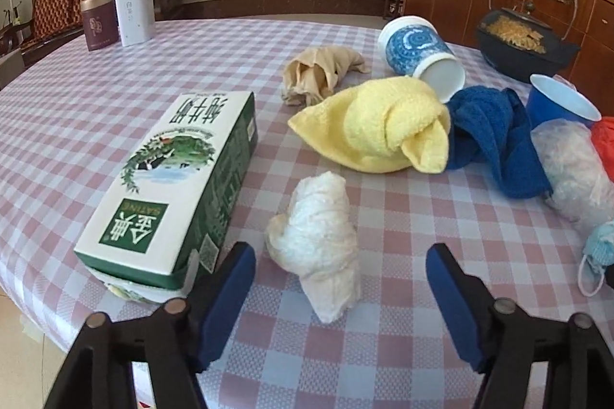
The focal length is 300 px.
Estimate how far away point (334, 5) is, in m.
2.37
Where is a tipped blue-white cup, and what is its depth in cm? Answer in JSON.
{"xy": [419, 55], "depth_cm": 24.1}
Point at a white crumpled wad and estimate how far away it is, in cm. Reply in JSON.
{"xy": [317, 243], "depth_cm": 10.5}
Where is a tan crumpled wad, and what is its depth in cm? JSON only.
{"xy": [320, 74], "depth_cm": 20.9}
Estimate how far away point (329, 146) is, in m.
0.17
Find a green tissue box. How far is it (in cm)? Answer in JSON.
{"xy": [173, 185], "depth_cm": 11.3}
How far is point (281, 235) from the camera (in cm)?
11.3
